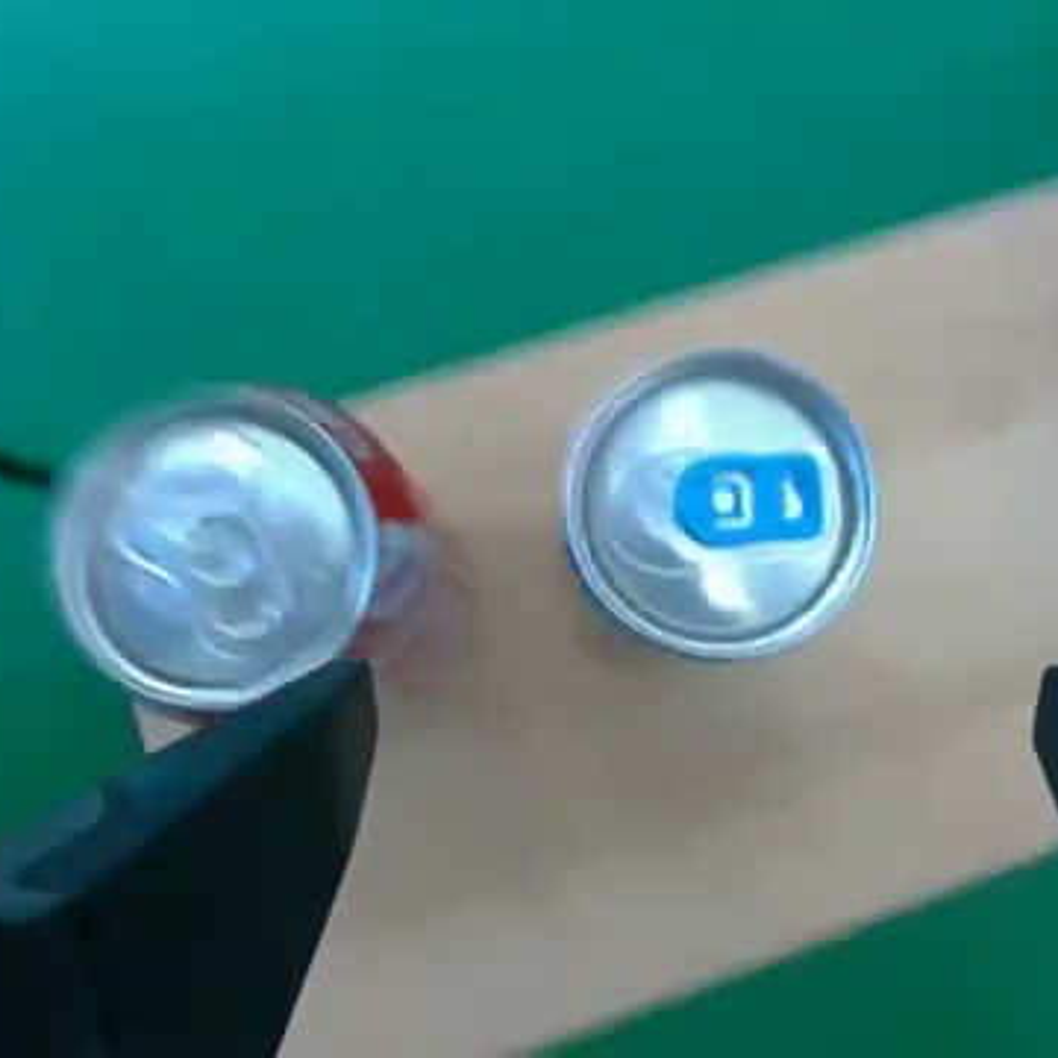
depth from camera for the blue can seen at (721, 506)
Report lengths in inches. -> Approximately 6.2in.
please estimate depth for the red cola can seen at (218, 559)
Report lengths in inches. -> 6.4in.
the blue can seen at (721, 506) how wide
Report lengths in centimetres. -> The blue can seen at (721, 506): about 5.2cm.
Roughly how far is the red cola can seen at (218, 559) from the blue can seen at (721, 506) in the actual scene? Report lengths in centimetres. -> That's roughly 8.6cm.
